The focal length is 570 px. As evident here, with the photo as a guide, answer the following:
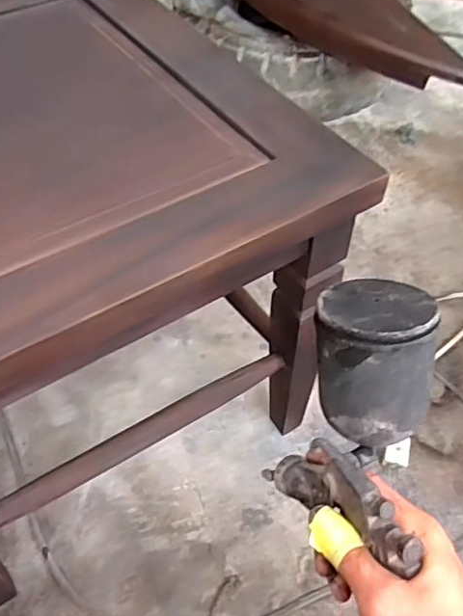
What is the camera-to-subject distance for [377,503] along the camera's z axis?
325 mm

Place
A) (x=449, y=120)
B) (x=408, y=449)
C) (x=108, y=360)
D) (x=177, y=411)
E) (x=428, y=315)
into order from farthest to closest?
1. (x=449, y=120)
2. (x=108, y=360)
3. (x=408, y=449)
4. (x=177, y=411)
5. (x=428, y=315)

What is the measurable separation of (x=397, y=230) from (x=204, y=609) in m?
0.743

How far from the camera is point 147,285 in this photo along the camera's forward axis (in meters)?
0.370

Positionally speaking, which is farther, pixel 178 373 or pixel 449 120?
pixel 449 120

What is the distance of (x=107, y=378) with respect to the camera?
0.859 m

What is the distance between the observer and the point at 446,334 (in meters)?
0.949

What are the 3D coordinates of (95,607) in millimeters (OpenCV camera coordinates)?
(-161, 354, 654)

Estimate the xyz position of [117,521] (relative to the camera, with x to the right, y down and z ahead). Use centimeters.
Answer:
(-14.9, 27.8, 72.8)

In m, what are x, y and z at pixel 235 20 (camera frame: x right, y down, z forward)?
(0.009, -0.613, 1.250)

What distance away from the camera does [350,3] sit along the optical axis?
121.4 cm

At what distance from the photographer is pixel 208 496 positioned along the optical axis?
74.9 centimetres

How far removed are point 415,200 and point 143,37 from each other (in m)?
0.759

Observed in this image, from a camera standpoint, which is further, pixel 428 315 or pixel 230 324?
pixel 230 324

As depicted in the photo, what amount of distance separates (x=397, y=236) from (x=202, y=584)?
703 millimetres

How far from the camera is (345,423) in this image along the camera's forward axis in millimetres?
378

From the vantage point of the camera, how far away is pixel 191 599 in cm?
67.3

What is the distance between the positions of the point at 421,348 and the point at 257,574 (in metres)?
0.468

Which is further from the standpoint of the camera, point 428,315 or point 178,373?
point 178,373

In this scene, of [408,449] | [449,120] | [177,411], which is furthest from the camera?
[449,120]

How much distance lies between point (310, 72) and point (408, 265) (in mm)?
450

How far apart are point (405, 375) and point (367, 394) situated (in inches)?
1.02

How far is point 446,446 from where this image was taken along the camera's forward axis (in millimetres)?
821
